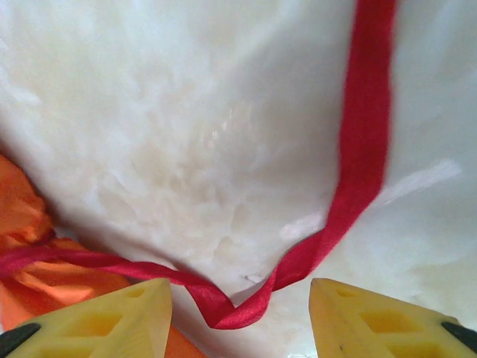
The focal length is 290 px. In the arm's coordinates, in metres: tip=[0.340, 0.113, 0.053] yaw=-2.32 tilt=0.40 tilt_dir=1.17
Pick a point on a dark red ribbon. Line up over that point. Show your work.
Dark red ribbon: pixel (367, 111)
Spot straight below the gripper: (277, 209)
Error right in the image ≈ 0.026 m
Error up in the image ≈ 0.048 m
Image right, in the arm's axes = (cos(yaw), sin(yaw)) = (cos(-2.32), sin(-2.32)) = (-0.681, -0.732)
Image up, in the arm's axes = (-sin(yaw), cos(yaw)) = (0.732, -0.681)
Move = error right × image right + error up × image up = 0.026 × (-0.681, -0.732) + 0.048 × (0.732, -0.681) = (0.017, -0.052) m
New position = tip + move = (0.340, 0.113) + (0.017, -0.052) = (0.357, 0.061) m
Distance to move = √(0.017² + (-0.052)²) = 0.055 m
Lined up before the move (within 0.02 m)? 0.055 ≥ 0.02, so no
